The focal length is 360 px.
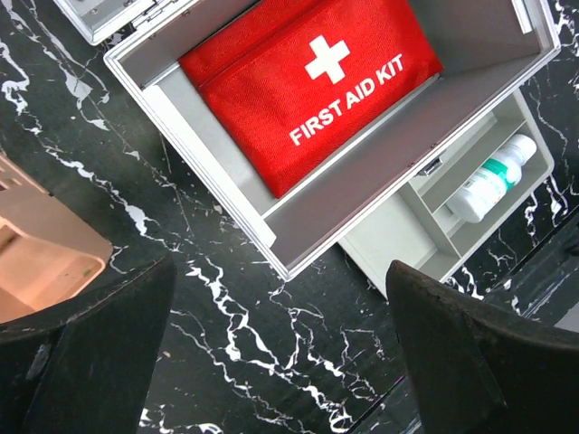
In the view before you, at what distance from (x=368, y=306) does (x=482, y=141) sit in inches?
8.53

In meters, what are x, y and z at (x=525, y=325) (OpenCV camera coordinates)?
(0.055, 0.024, 0.079)

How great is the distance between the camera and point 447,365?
0.302ft

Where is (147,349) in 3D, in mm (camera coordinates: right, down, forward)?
(-46, 45, 121)

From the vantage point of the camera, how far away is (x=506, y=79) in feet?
0.81

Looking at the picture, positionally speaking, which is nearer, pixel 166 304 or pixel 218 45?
pixel 166 304

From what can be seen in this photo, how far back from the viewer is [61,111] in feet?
0.88

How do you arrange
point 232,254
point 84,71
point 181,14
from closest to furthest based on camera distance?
point 181,14 < point 84,71 < point 232,254

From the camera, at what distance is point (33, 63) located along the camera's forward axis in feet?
0.84

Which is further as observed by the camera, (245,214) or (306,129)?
(306,129)

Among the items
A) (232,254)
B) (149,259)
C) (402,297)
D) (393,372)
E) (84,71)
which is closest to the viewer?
(402,297)

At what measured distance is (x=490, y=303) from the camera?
0.45 meters

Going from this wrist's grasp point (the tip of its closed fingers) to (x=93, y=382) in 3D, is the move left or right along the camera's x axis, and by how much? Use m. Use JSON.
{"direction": "left", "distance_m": 0.045}

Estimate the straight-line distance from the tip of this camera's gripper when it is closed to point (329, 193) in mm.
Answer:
139

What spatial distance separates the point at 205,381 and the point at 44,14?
33.9 centimetres

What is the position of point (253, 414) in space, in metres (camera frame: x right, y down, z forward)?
(-0.031, 0.209, 0.377)

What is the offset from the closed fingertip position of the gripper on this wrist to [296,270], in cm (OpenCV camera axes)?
(1.0, 1.3, 7.1)

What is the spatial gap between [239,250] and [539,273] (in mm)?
400

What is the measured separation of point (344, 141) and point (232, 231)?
12.9 cm

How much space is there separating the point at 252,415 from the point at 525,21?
16.66 inches

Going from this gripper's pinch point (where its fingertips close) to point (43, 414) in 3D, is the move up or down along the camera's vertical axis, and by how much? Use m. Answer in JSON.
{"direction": "down", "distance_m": 0.020}

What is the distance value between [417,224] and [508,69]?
17.2 centimetres

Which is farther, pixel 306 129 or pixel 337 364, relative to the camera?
pixel 337 364

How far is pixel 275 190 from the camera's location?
0.31 metres

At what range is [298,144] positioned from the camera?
0.971ft

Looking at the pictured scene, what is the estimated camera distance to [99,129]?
27.9 centimetres

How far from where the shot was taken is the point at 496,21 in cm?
26.3
